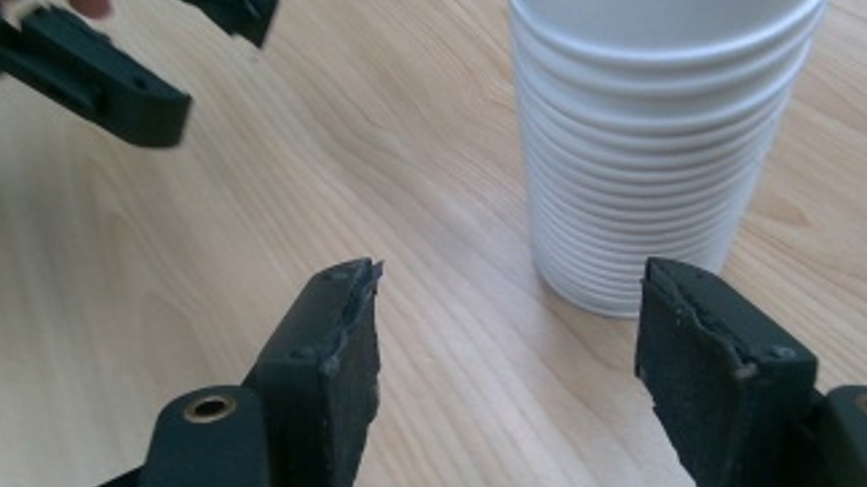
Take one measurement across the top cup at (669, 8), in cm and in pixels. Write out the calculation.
Physical span ≈ 6.1 cm
Endpoints: (523, 8), (817, 8)
Span in pixels = 817 − 523 = 294 px
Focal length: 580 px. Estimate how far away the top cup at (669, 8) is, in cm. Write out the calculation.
Distance from the camera = focal length × physical span ÷ span in pixels = 580 × 6.1 ÷ 294 = 12.0 cm
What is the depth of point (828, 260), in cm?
20.8
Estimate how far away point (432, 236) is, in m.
0.242
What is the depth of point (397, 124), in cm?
28.0
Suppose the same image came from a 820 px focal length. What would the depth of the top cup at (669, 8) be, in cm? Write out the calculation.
Distance from the camera = focal length × physical span ÷ span in pixels = 820 × 6.1 ÷ 294 = 17.0 cm
